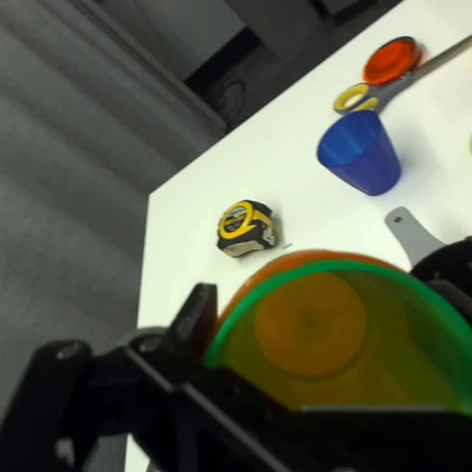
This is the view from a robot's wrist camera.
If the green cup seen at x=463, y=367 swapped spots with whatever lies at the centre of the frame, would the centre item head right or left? right
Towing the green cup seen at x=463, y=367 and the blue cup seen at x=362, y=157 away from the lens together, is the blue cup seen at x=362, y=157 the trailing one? no
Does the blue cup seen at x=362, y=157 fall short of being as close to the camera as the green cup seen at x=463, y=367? yes
